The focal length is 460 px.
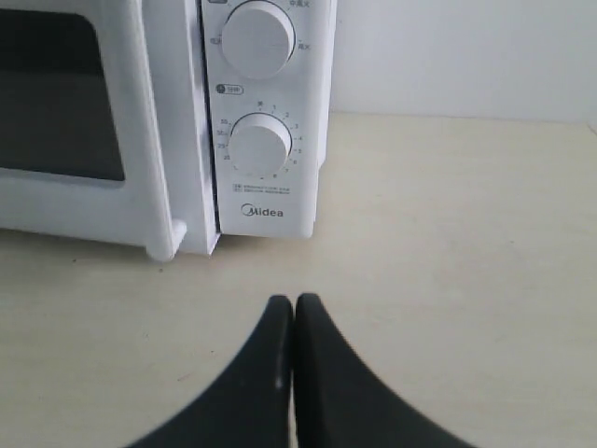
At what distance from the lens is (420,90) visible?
64.8 cm

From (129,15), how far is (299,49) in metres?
0.10

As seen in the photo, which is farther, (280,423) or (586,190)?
(586,190)

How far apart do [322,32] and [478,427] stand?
10.50 inches

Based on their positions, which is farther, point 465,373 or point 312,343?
point 465,373

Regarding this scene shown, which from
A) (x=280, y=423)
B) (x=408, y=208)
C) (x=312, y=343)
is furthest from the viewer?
(x=408, y=208)

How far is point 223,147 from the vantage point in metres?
0.35

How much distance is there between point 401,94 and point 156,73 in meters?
0.43

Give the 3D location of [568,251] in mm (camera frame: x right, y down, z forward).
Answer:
(251, 44, 430)

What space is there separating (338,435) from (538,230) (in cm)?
45.8

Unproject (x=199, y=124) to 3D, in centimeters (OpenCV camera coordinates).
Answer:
(-7.0, -5.7, 33.0)

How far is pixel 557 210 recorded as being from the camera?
0.49 m

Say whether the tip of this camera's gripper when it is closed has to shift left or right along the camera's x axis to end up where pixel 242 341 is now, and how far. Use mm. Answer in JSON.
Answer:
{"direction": "left", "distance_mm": 39}

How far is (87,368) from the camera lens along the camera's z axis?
1.034 feet

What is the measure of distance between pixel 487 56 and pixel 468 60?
23 millimetres

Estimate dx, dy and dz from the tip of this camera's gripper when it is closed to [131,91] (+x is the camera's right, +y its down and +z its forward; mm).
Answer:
(-96, -98, 151)

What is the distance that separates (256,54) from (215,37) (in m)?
0.03

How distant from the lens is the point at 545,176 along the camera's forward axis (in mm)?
543

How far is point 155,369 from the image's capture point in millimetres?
315

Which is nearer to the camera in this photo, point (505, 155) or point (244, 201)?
point (244, 201)

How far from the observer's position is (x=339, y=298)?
1.226 ft

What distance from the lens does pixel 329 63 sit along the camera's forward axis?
1.165 feet

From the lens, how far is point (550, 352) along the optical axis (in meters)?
0.34

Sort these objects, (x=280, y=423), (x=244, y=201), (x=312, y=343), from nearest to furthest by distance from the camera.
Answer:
1. (x=280, y=423)
2. (x=312, y=343)
3. (x=244, y=201)

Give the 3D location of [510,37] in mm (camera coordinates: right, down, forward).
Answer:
(275, -214, 596)

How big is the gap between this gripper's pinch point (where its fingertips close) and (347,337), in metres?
0.23

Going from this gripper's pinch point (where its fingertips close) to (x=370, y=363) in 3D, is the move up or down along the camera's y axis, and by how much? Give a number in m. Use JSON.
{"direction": "down", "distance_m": 0.080}
